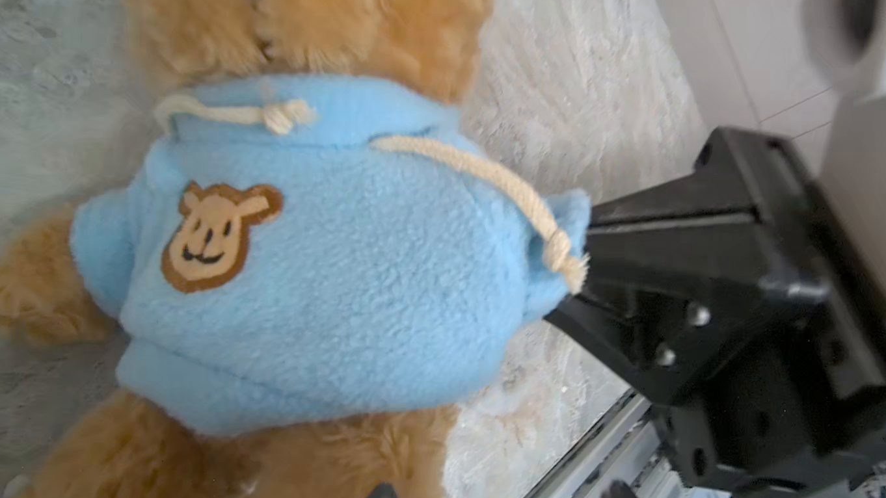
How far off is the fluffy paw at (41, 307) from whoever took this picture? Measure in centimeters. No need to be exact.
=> 15
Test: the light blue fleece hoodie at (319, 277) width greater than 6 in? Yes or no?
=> No
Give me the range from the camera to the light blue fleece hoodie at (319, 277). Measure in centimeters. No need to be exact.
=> 11
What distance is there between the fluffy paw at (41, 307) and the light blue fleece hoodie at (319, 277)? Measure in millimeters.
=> 114
